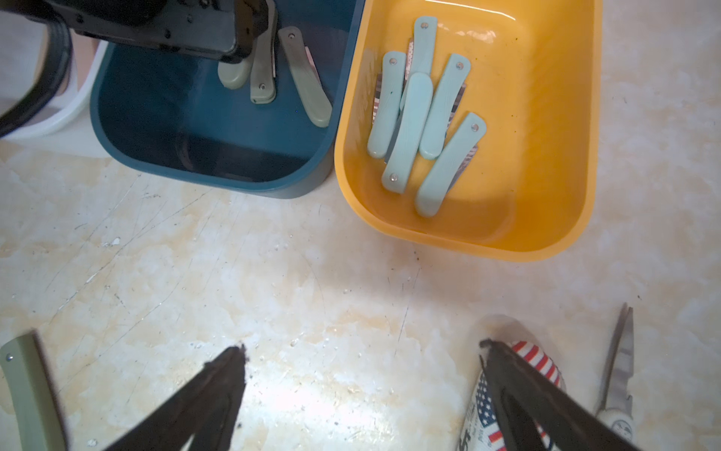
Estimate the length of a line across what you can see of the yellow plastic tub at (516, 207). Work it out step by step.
Physical size ≈ 17.0 cm
Edges: (340, 123), (597, 131)
Size in pixels = √((597 − 340)² + (131 − 123)²) = 257 px
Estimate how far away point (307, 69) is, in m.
0.234
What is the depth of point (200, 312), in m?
0.209
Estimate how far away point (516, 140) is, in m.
0.233
